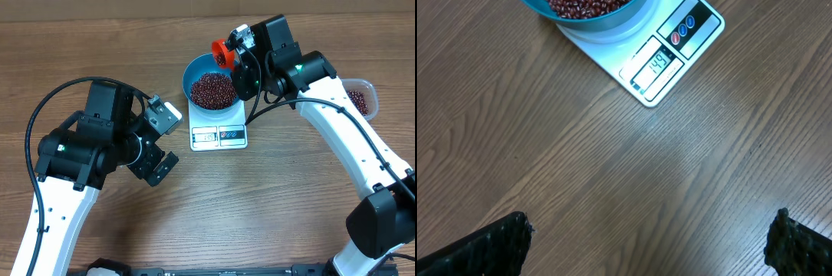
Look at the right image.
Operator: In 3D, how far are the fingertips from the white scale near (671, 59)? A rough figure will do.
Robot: 26 centimeters.
